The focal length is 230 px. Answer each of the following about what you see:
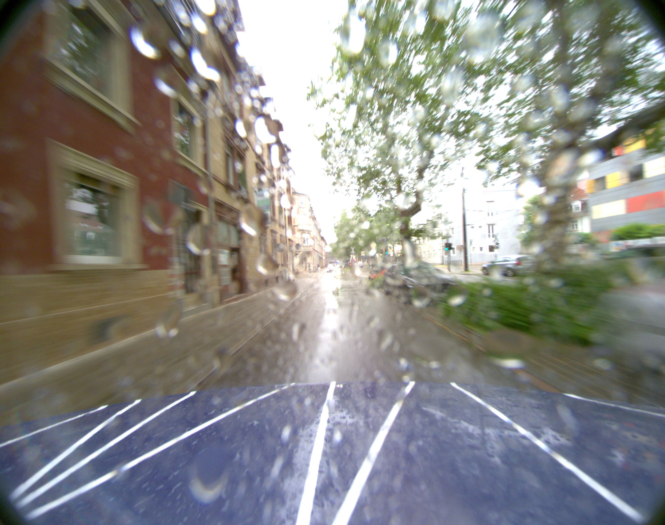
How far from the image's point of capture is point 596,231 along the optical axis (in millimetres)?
24423

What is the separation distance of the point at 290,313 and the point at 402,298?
3.93m

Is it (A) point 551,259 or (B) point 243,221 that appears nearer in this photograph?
(A) point 551,259

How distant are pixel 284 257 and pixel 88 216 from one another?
15.9 metres

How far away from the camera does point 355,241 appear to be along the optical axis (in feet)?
176

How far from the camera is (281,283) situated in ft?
59.4

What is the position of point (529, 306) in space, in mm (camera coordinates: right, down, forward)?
(3853, 810, 4594)

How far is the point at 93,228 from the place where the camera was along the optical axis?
4897 millimetres

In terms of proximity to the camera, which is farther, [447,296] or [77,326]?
[447,296]

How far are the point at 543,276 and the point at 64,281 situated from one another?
8690 millimetres

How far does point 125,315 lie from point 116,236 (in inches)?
65.3

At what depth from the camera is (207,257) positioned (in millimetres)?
8012

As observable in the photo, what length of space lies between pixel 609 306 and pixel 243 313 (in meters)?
8.98

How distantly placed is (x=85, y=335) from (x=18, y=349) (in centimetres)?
81

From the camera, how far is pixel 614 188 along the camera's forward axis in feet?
74.4

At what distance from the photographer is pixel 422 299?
7414 millimetres

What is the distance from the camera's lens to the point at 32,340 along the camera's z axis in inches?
132

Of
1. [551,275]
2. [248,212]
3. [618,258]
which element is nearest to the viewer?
[551,275]

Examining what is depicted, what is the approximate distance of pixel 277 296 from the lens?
12071 mm

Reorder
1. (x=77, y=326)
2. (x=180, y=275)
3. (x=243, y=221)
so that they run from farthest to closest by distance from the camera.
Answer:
(x=243, y=221) > (x=180, y=275) > (x=77, y=326)

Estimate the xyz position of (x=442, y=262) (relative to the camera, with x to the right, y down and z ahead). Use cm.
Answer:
(2329, -61, 5024)

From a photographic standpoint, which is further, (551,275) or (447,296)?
(447,296)

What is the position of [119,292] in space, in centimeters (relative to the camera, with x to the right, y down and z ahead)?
(-435, 55, 474)
